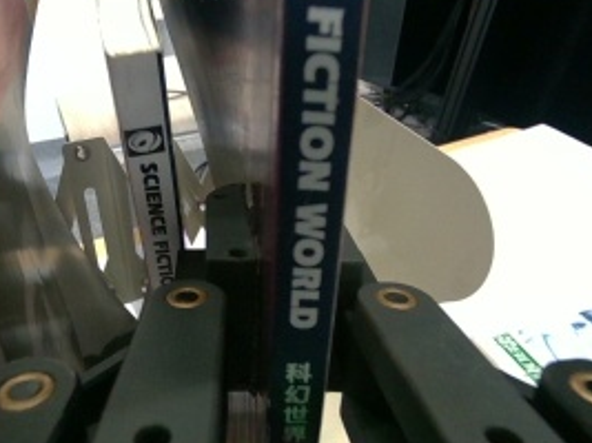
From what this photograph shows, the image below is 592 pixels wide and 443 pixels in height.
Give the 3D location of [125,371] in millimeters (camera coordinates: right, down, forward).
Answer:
(-21, 19, 57)

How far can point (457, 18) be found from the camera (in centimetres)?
166.1

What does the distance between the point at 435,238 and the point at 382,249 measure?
48 mm

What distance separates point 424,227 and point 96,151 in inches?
7.11

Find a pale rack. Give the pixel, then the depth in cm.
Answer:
(96, 218), 29.0 cm

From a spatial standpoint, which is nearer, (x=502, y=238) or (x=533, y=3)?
(x=502, y=238)

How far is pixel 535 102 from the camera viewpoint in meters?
1.581

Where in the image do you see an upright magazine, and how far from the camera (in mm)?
[313,176], 56 mm

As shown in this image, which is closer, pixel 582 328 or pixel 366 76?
pixel 582 328

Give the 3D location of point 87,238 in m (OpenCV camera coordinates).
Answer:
(-0.129, 0.010, 0.282)

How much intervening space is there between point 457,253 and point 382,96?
79.50 inches

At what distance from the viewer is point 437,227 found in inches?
9.76

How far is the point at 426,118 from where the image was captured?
201.6 cm

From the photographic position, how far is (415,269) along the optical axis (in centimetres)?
27.0

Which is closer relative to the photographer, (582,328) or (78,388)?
(78,388)

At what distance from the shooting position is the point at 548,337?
1.175ft

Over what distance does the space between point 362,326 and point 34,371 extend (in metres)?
0.047

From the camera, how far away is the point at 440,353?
0.066 metres

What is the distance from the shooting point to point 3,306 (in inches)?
4.81
